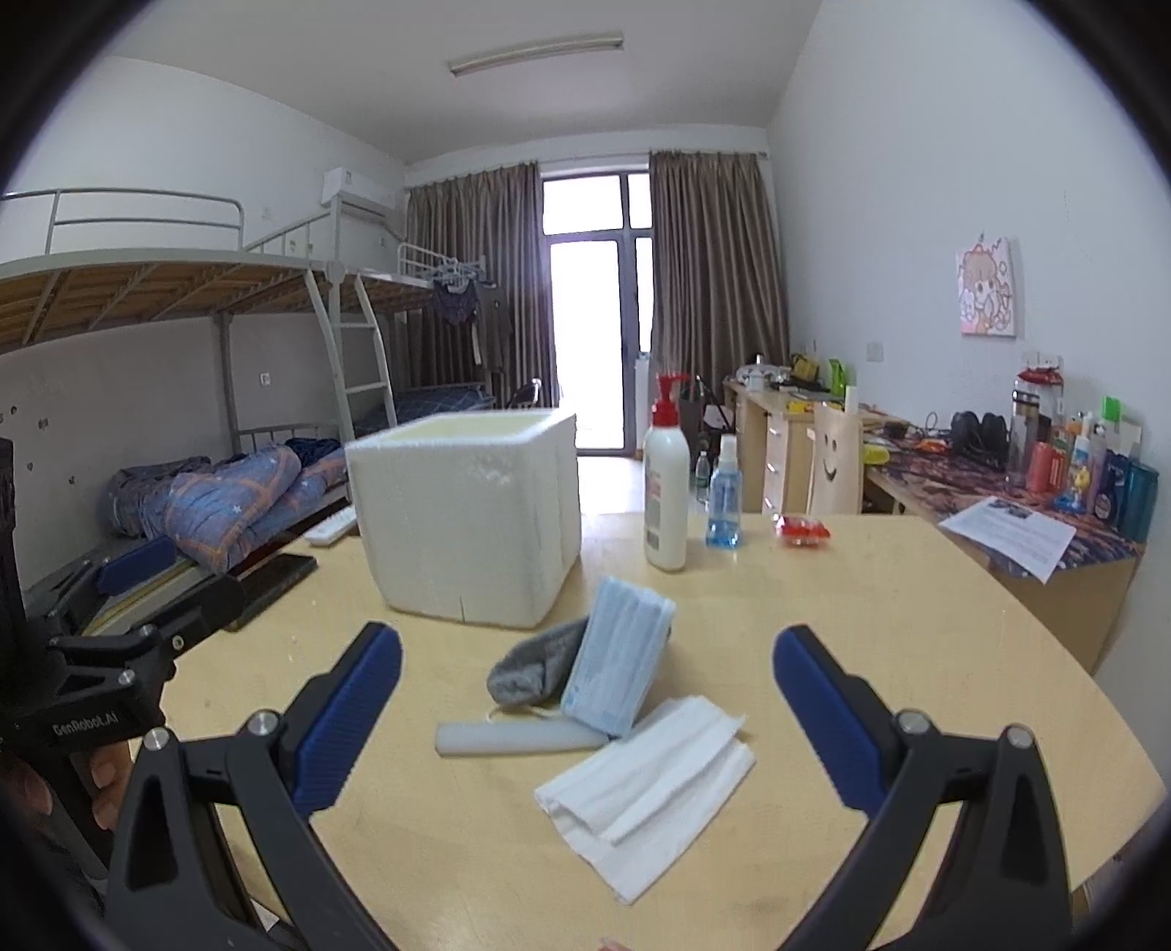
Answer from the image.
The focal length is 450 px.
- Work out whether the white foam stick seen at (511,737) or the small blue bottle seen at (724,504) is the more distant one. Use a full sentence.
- Of the white foam stick seen at (511,737) and the small blue bottle seen at (724,504), the more distant from the viewpoint is the small blue bottle.
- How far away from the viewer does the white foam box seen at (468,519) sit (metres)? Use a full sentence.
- From the lens, the white foam box seen at (468,519) is about 0.340m away.
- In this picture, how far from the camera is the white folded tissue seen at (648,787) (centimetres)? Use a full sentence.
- The z-distance from the camera to the white folded tissue seen at (648,787) is 20.0cm.
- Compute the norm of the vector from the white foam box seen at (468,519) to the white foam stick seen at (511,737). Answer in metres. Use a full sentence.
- The vector from the white foam box seen at (468,519) to the white foam stick seen at (511,737) has a length of 0.168m.
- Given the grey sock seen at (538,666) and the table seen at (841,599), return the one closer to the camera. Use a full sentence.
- In the depth comparison of the grey sock seen at (538,666) and the table seen at (841,599), the closer one is the grey sock.
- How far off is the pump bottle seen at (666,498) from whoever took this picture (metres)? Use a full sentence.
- Relative to the camera, the pump bottle seen at (666,498) sits at a depth of 0.433m.
